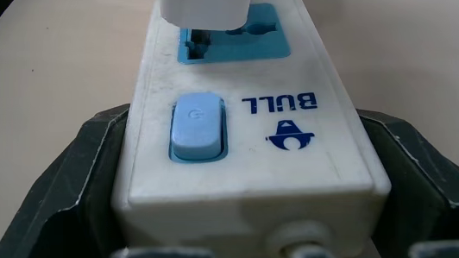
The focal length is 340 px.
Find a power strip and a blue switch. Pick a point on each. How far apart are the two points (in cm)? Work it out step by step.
Power strip: at (299, 178), depth: about 6.3 cm
Blue switch: at (198, 129), depth: about 6.9 cm
Offset in the image plane: about 2.1 cm
Depth offset = 6.9 - 6.3 = 0.6 cm
Distance = sqrt(offset in the image plane^2 + depth offset^2) = sqrt(2.1^2 + 0.6^2) = 2.2 cm
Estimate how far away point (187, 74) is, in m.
0.086
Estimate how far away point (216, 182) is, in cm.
6.4
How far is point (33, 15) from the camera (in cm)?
20.4
